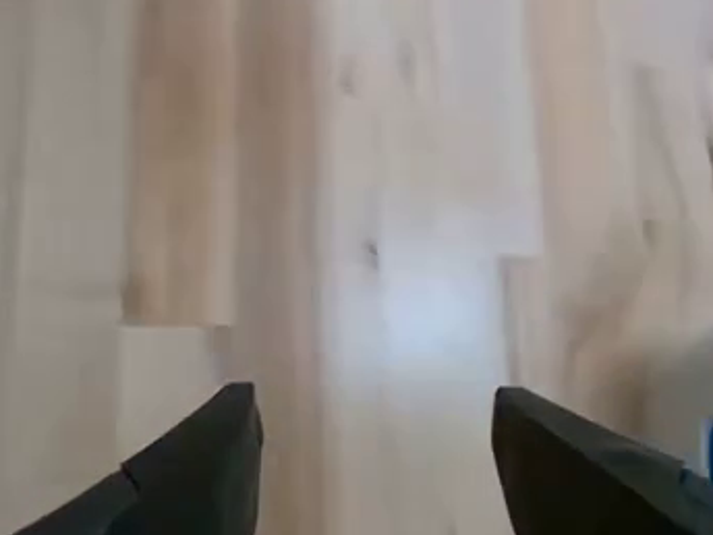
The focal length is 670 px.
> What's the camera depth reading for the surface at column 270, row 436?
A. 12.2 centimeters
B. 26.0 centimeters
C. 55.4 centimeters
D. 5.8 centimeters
B
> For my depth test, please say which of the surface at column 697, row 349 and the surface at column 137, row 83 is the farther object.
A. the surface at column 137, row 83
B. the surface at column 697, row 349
A
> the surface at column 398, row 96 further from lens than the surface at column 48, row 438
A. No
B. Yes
B
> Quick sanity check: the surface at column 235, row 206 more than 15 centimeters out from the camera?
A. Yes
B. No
A
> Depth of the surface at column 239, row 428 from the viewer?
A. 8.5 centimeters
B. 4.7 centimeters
A
